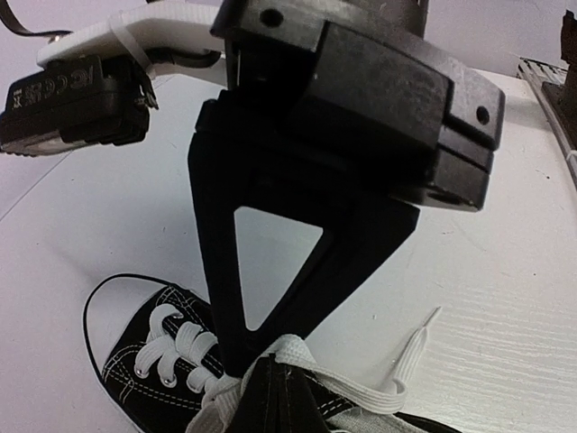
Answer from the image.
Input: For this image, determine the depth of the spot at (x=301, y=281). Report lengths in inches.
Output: Roughly 3.8in.
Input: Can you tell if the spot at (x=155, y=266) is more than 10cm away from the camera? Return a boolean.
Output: true
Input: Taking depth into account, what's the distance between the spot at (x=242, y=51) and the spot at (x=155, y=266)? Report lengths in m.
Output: Best guess: 0.219m.
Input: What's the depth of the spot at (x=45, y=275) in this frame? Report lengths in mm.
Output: Looks like 245mm.
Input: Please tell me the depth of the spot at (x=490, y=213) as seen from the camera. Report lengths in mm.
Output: That's 215mm.
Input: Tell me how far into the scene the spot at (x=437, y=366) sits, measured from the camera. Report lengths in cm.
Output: Close to 14.6cm.
